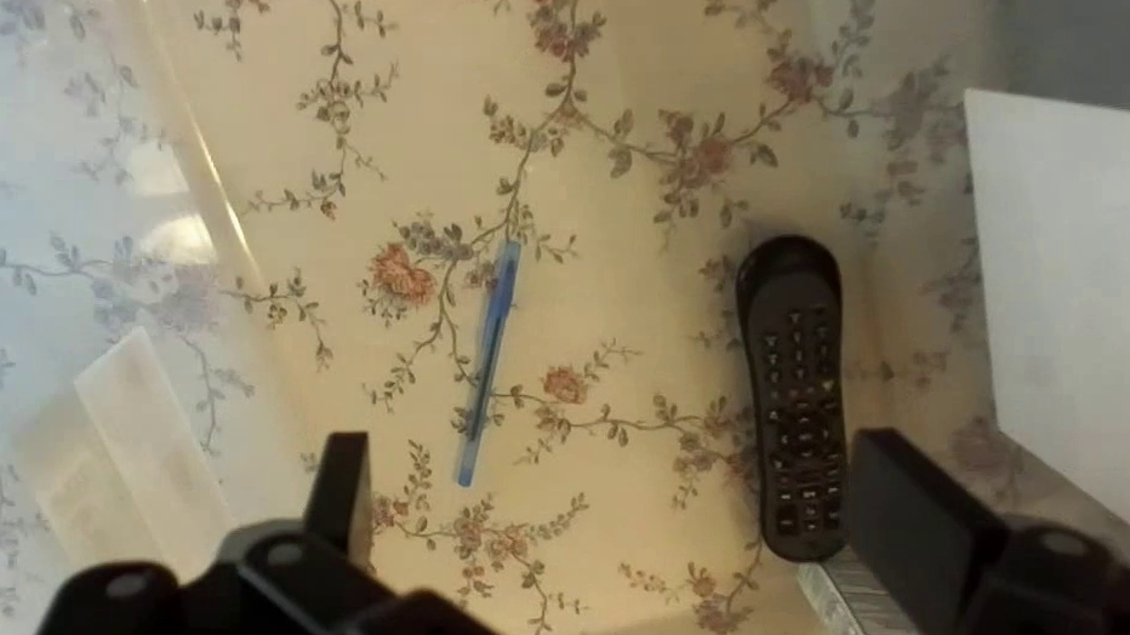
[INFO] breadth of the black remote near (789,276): 4.6 cm
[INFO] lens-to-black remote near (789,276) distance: 45.2 cm
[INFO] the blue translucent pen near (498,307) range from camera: 49.0 cm
